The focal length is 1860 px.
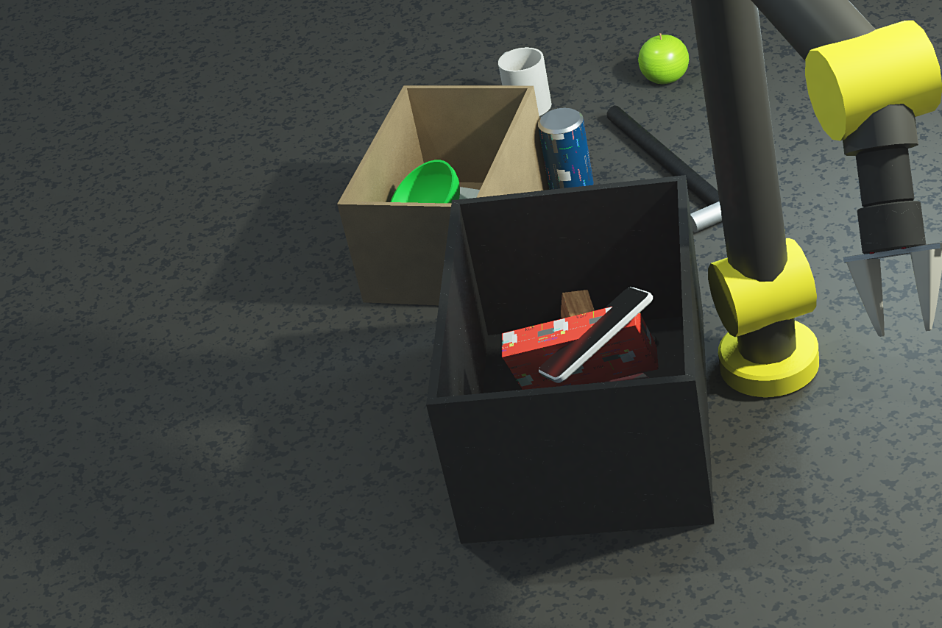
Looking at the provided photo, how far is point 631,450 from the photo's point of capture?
2102mm

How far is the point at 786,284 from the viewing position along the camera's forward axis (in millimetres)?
2245

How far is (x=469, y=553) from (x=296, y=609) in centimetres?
21.3

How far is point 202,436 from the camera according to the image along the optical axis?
2454mm

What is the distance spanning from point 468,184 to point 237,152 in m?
0.426

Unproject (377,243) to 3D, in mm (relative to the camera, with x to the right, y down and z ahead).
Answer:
(-127, -97, 2548)

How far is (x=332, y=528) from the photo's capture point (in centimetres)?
227.2

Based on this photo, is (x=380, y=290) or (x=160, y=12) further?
(x=160, y=12)

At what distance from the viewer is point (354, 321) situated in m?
2.594

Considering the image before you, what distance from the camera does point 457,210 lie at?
237.2 centimetres

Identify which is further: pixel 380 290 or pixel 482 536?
pixel 380 290

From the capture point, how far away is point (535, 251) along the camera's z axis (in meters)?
2.421

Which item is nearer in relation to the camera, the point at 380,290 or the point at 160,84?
the point at 380,290

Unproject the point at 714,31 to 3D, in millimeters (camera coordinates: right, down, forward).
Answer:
(270, -313, 2066)

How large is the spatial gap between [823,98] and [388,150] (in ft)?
3.081

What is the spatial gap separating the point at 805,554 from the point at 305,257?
95.6 cm

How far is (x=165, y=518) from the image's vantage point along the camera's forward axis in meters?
2.338
